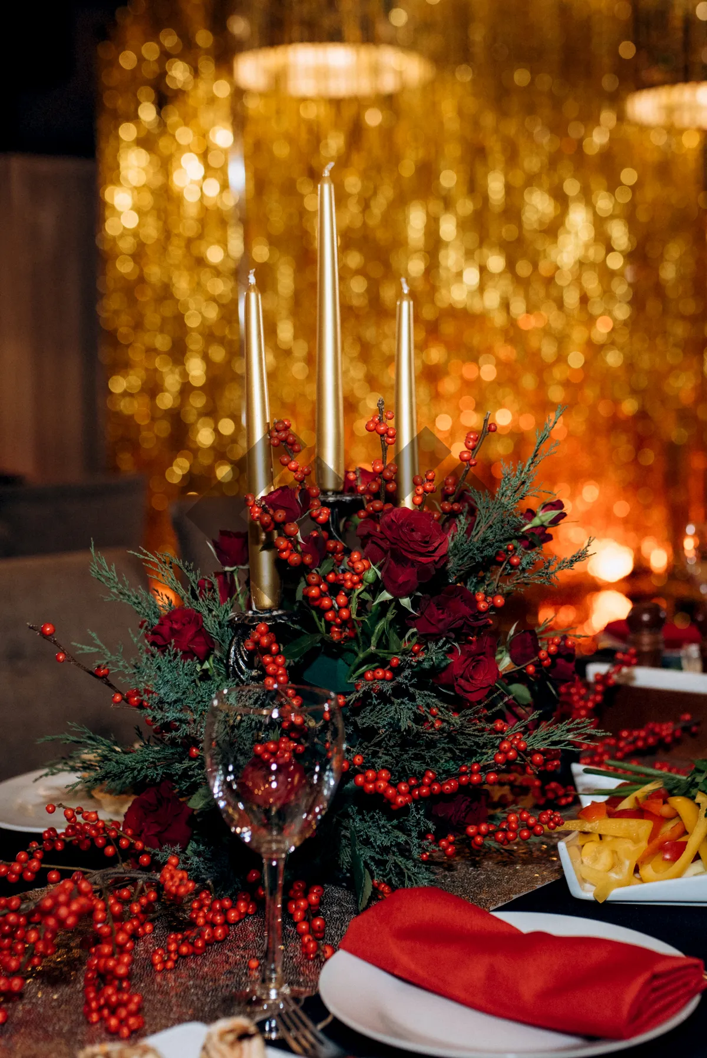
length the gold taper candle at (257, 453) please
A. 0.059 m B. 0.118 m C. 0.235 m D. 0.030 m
C.
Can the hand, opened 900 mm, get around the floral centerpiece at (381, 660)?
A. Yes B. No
A.
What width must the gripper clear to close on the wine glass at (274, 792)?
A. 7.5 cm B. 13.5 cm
A.
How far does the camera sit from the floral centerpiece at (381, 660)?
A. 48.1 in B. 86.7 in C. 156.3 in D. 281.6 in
A.
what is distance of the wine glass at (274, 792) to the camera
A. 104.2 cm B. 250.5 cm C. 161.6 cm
A.
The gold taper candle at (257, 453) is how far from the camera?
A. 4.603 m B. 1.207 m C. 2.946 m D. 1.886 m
B.
